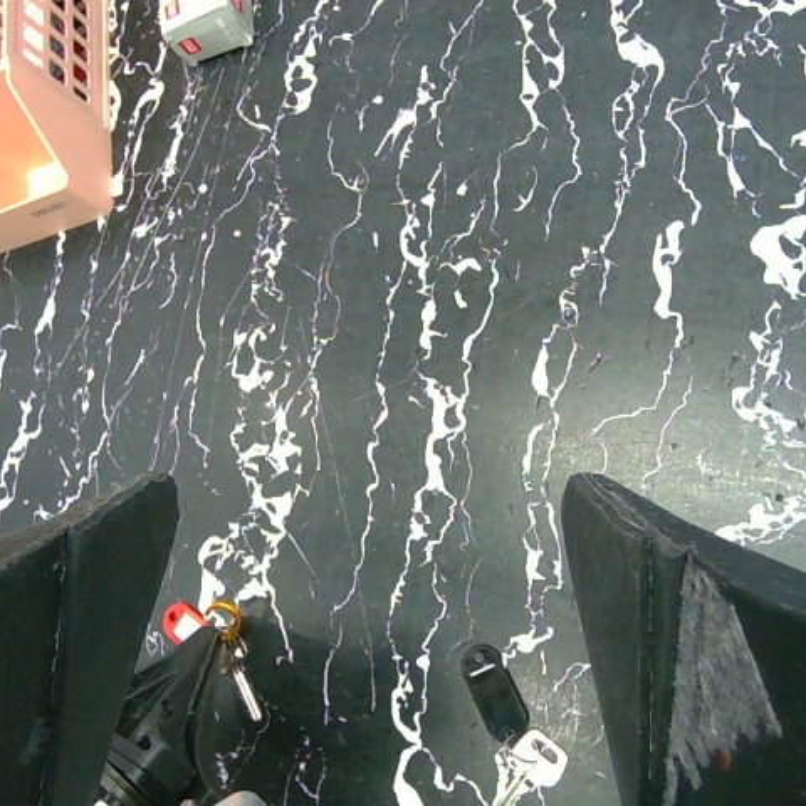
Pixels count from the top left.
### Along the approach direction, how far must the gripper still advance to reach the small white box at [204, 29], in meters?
0.406

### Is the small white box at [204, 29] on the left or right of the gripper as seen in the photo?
left

